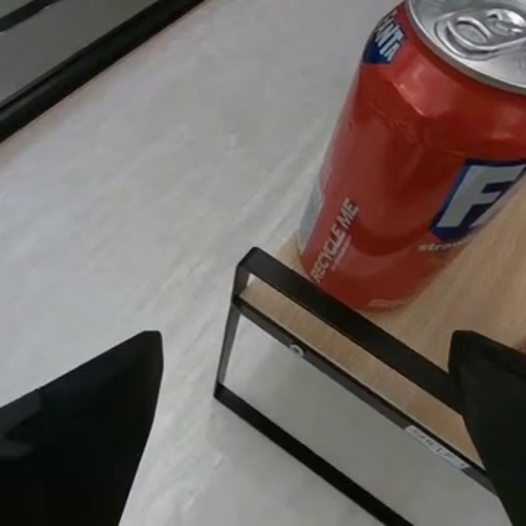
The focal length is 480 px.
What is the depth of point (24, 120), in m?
0.433
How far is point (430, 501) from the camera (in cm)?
31.2
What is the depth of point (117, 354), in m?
0.091
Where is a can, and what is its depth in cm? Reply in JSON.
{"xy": [477, 73], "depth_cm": 11.5}
